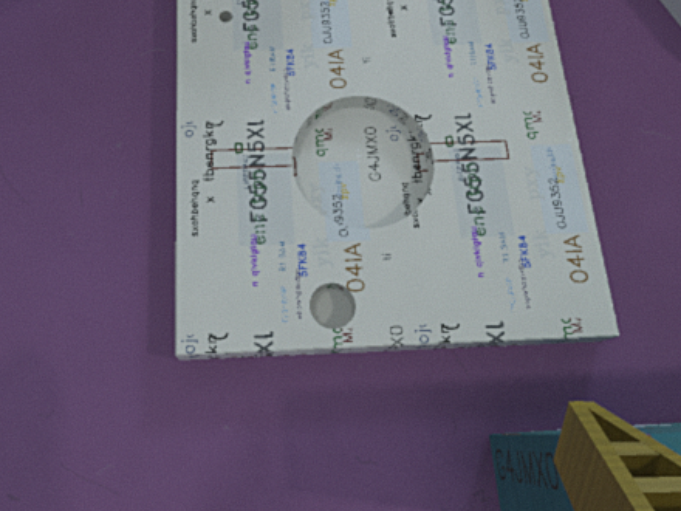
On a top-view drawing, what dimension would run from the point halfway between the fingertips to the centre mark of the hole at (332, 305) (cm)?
approx. 4.9 cm
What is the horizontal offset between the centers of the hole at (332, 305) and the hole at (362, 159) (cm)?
approx. 5.7 cm
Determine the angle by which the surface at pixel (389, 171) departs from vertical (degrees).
approx. 90 degrees
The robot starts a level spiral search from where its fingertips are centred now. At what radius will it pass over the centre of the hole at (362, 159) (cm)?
approx. 10.5 cm
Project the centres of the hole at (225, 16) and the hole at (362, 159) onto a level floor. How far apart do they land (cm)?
approx. 8.3 cm
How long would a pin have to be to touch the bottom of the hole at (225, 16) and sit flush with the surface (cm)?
approx. 0.6 cm
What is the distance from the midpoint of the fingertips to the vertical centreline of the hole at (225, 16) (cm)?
approx. 16.3 cm
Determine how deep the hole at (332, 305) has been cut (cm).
approx. 1.0 cm
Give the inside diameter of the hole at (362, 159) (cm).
approx. 5.5 cm
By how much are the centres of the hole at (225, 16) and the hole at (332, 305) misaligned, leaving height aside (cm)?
approx. 12.6 cm
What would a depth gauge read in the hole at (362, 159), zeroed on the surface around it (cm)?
approx. 1.0 cm
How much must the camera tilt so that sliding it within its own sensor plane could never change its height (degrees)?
approx. 16 degrees
